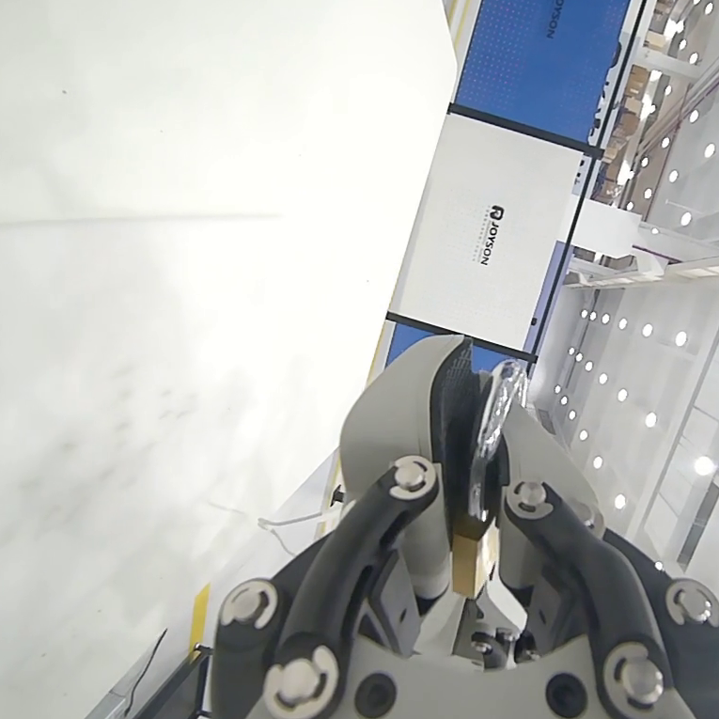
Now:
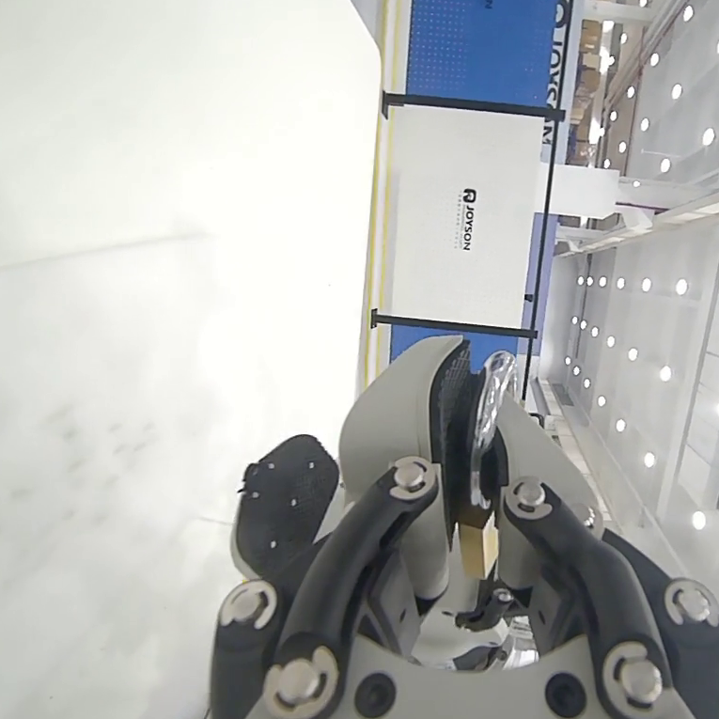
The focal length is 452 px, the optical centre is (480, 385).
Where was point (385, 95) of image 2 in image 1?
hidden
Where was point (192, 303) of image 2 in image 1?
[255, 281]
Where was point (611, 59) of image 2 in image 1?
[652, 108]
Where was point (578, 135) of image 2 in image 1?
[607, 174]
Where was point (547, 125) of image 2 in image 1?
[584, 160]
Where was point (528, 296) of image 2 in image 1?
[535, 320]
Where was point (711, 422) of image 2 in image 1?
[686, 476]
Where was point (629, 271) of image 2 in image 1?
[633, 313]
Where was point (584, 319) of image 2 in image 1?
[580, 351]
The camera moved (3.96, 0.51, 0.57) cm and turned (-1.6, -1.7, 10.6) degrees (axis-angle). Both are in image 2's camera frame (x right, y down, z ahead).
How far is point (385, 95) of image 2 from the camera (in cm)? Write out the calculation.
Same point in image 1: hidden, so can't triangulate
Depth by eye ≈ 260.3 cm
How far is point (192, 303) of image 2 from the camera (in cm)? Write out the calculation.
Same point in image 1: (255, 281)
Lens distortion: too large to triangulate
Depth by eye ≈ 29.4 cm
